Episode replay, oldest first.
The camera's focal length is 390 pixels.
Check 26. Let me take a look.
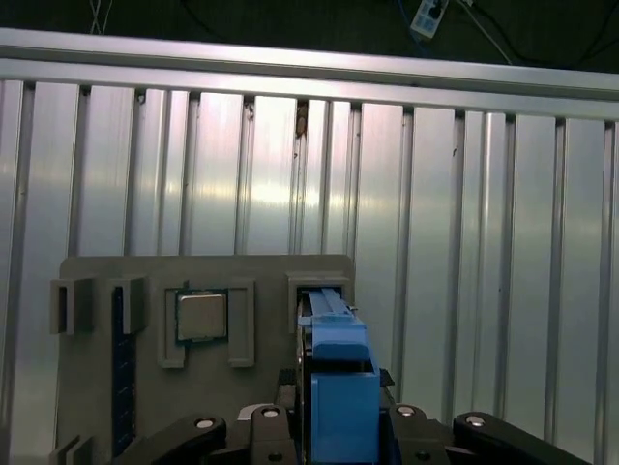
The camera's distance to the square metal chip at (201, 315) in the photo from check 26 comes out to 262 millimeters.
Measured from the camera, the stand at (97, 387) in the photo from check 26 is 266 millimeters away.
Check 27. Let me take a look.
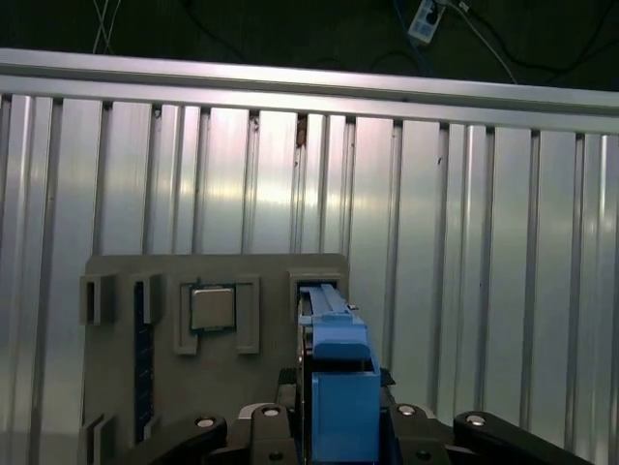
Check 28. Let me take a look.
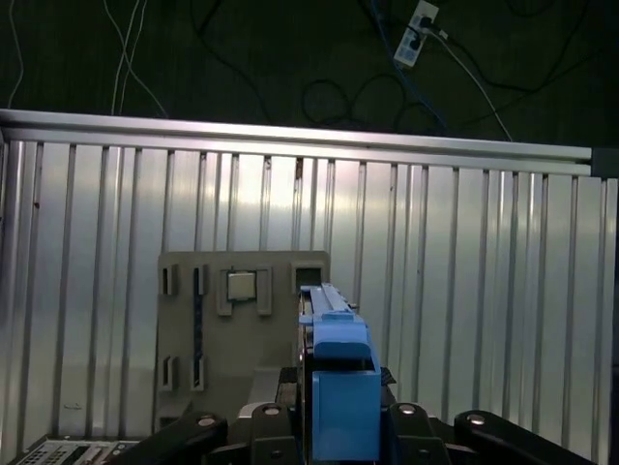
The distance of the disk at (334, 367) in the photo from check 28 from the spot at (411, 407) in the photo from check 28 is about 26 millimeters.
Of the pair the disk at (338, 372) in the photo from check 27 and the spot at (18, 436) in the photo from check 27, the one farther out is the spot at (18, 436) in the photo from check 27.
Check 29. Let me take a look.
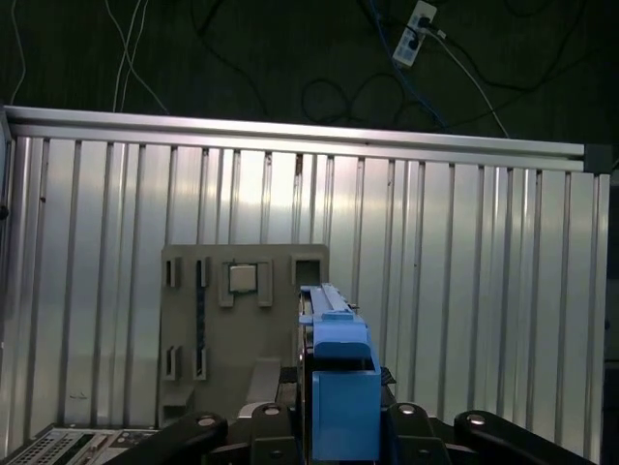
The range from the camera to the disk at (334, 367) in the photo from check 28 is 119 millimeters.
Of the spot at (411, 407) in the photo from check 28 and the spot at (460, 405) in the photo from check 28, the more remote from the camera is the spot at (460, 405) in the photo from check 28.
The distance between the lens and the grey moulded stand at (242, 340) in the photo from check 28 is 465 millimeters.
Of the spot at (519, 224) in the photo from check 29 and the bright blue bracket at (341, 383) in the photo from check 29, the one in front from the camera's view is the bright blue bracket at (341, 383) in the photo from check 29.
